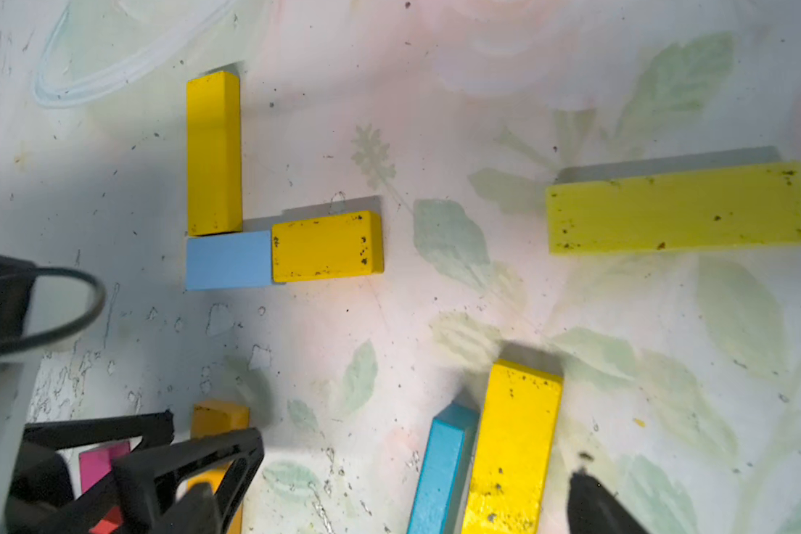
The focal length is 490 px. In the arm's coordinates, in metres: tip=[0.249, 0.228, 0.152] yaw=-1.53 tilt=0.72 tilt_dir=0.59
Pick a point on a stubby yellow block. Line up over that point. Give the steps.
Stubby yellow block: at (516, 423)
Going straight down, the gripper lands at: (504, 381)
Gap right in the picture ≈ 0.005 m
Gap up in the picture ≈ -0.016 m
Picture right, in the arm's axes = (cos(yaw), sin(yaw)) = (cos(-1.53), sin(-1.53)) = (0.041, -0.999)
Picture up, in the arm's axes = (-sin(yaw), cos(yaw)) = (0.999, 0.041)
Move = gap right · picture right + gap up · picture up = 0.005 · (0.041, -0.999) + (-0.016) · (0.999, 0.041) = (-0.016, -0.006) m
Target = tip + move = (0.249, 0.228) + (-0.016, -0.006) = (0.233, 0.222) m
Distance to move = √((-0.016)² + (-0.006)²) = 0.017 m
Lined up before moving (within 0.02 m)? 0.017 < 0.02, so yes
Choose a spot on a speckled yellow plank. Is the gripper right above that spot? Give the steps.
Speckled yellow plank: at (327, 247)
Going straight down, the gripper lands at: (504, 381)
Gap right in the picture ≈ -0.087 m
Gap up in the picture ≈ 0.056 m
Picture right, in the arm's axes = (cos(yaw), sin(yaw)) = (cos(-1.53), sin(-1.53)) = (0.041, -0.999)
Picture up, in the arm's axes = (-sin(yaw), cos(yaw)) = (0.999, 0.041)
Move = gap right · picture right + gap up · picture up = -0.087 · (0.041, -0.999) + 0.056 · (0.999, 0.041) = (0.052, 0.089) m
Target = tip + move = (0.249, 0.228) + (0.052, 0.089) = (0.301, 0.317) m
Distance to move = √(0.052² + 0.089²) = 0.103 m
Lined up (within 0.02 m)? 0.103 ≥ 0.02, so no
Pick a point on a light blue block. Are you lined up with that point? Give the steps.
Light blue block: at (226, 260)
Going straight down, the gripper lands at: (504, 381)
Gap right in the picture ≈ -0.151 m
Gap up in the picture ≈ 0.050 m
Picture right, in the arm's axes = (cos(yaw), sin(yaw)) = (cos(-1.53), sin(-1.53)) = (0.041, -0.999)
Picture up, in the arm's axes = (-sin(yaw), cos(yaw)) = (0.999, 0.041)
Move = gap right · picture right + gap up · picture up = -0.151 · (0.041, -0.999) + 0.050 · (0.999, 0.041) = (0.044, 0.153) m
Target = tip + move = (0.249, 0.228) + (0.044, 0.153) = (0.293, 0.381) m
Distance to move = √(0.044² + 0.153²) = 0.159 m
Lined up (within 0.02 m)? 0.159 ≥ 0.02, so no
